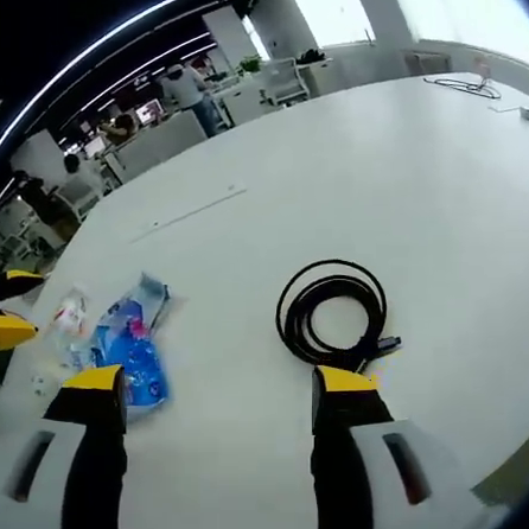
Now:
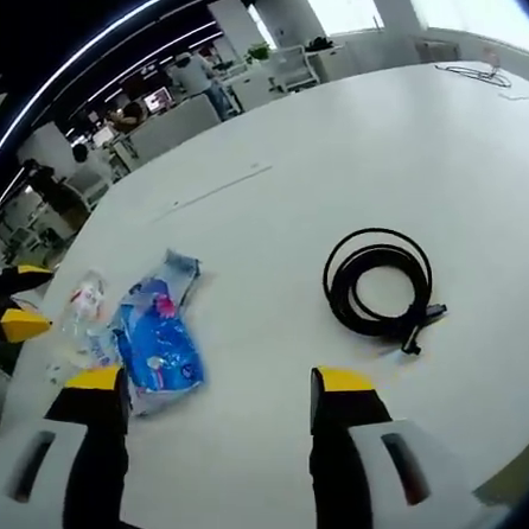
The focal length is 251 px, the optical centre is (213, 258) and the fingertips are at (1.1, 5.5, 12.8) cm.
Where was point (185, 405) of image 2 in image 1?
[151, 420]
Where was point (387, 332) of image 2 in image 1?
[335, 364]
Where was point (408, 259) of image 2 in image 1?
[365, 290]
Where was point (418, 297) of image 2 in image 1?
[370, 329]
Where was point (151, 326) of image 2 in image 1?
[124, 346]
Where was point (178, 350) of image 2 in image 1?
[146, 369]
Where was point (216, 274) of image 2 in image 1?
[187, 298]
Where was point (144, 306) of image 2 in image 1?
[118, 327]
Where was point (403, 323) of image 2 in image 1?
[352, 356]
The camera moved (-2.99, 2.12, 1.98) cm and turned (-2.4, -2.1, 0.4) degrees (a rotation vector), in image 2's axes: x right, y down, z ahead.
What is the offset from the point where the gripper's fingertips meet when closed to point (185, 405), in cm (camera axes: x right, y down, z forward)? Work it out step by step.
In image 1: (151, 420)
Lens distortion: too large to triangulate
Depth by eye ~ 22.4 cm
Right of the camera ~ -2.8 cm
Down from the camera ~ 15.0 cm
Offset = (right, down, depth) - fingertips = (-2.8, 15.0, 22.4) - (1.1, 5.5, 12.8) = (-3.9, 9.5, 9.6) cm
Is that point where the fingertips would close? no
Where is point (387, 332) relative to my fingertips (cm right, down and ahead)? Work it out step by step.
In image 1: (335, 364)
Lens distortion: too large to triangulate
Depth by eye ~ 16.3 cm
Right of the camera ~ 14.3 cm
Down from the camera ~ 6.1 cm
Offset = (right, down, depth) - fingertips = (14.3, 6.1, 16.3) - (1.1, 5.5, 12.8) = (13.2, 0.6, 3.5) cm
Is that point where the fingertips would close? no
